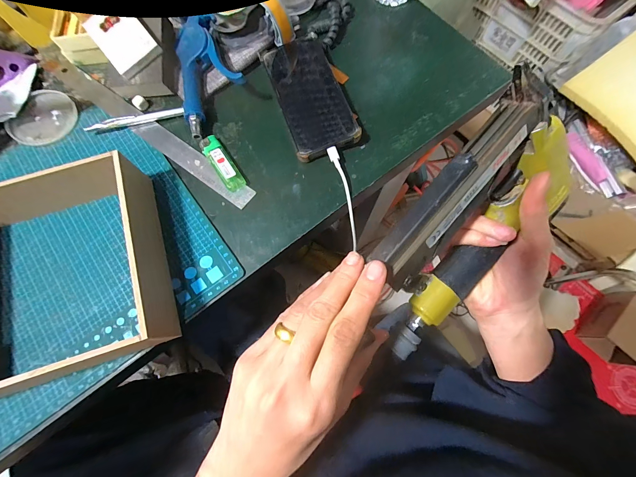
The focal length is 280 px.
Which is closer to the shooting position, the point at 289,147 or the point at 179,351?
the point at 289,147

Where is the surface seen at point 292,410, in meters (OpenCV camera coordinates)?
(-0.013, 0.089, 0.146)

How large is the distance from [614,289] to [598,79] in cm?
77.0

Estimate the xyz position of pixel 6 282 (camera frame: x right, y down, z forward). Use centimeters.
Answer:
(-31.8, 4.5, 28.6)

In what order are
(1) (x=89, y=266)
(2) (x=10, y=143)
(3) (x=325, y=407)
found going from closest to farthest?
(3) (x=325, y=407) → (1) (x=89, y=266) → (2) (x=10, y=143)

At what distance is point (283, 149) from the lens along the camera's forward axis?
1.100 ft

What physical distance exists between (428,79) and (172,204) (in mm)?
359

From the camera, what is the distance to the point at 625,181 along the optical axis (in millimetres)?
730

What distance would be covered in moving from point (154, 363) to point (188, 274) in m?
0.75

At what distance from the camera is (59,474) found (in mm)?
427

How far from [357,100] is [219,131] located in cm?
17.8

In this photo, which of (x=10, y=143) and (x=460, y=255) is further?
(x=10, y=143)

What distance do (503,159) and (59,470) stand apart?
699 mm

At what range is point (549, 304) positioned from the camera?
92.4 centimetres

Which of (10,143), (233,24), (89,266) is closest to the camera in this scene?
(89,266)

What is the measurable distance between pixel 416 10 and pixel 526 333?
45.1 centimetres

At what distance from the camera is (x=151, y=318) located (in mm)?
233

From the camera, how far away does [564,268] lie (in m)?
0.98

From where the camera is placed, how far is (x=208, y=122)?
1.137 ft

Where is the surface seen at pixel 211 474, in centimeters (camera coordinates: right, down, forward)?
(-6.9, 15.3, 18.2)

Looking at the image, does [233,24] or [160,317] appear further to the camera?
[233,24]

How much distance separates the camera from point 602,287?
0.99 metres

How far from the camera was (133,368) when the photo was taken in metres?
0.30
